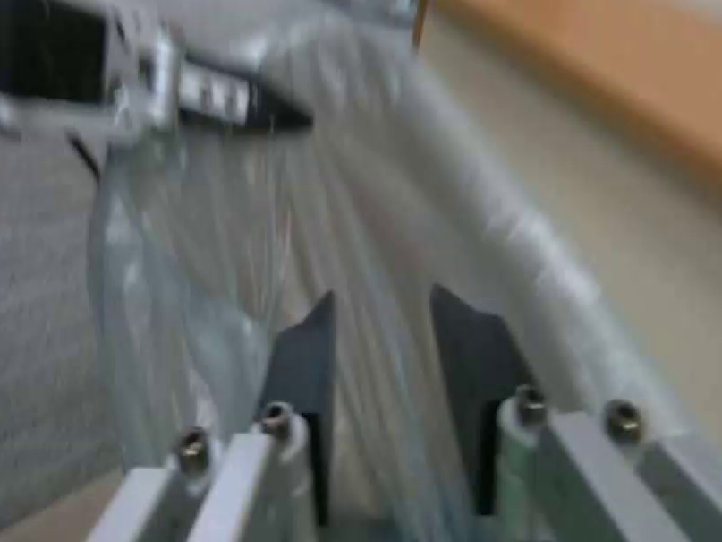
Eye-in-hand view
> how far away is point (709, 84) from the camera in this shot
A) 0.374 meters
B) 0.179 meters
A
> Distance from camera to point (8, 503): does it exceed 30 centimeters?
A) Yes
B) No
A
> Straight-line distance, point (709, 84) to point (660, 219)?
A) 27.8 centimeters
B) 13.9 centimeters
B
